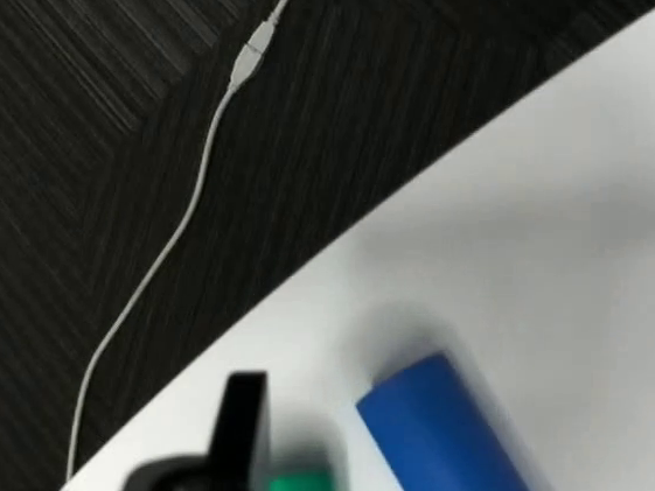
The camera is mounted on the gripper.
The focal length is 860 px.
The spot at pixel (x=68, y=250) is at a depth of 1117 mm.
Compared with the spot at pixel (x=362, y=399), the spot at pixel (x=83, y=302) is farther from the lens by 872 mm.
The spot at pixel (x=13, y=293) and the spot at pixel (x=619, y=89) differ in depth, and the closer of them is the spot at pixel (x=619, y=89).
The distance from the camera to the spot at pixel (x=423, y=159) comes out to 1021 mm.
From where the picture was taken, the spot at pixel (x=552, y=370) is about 244 mm away.
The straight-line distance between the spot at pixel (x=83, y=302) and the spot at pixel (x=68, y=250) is 72 mm.
